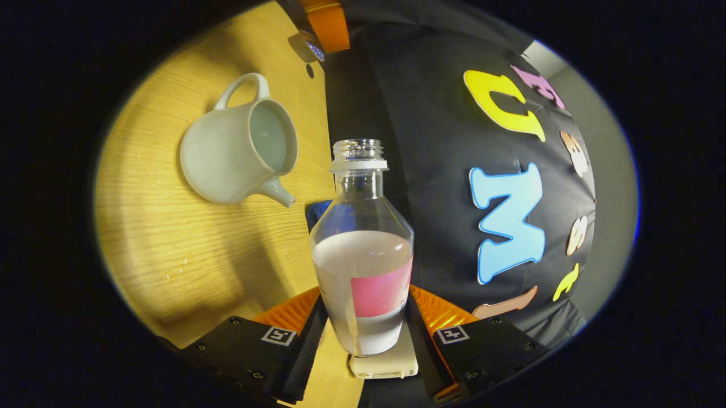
<question>Point (285, 322) is how far from point (503, 230) (metres)? Leave out the unit.</question>
<answer>0.540</answer>
<question>Tell me if point (253, 285) is nearer to the camera than 0.32 m.</question>
<answer>yep</answer>
<question>Is point (398, 98) in front of point (285, 322), as seen from the camera?</question>
<answer>nope</answer>
<question>Which sits further from the lens, point (237, 293) or point (503, 230)?</question>
<answer>point (503, 230)</answer>
<question>Report the point-to-point distance between point (496, 113) and point (253, 285). [metres] Leave out the unit.</question>
<answer>0.683</answer>
<question>Say how far point (237, 293) is from point (398, 98). [metres] Leave out the unit.</question>
<answer>0.543</answer>
<question>Give me the range from the camera to point (303, 268). [metres] Leave out the unit.</question>
<answer>0.255</answer>
<question>I want to know how far point (496, 113) is from the camera. [metres] Leave out the unit.</question>
<answer>0.348</answer>
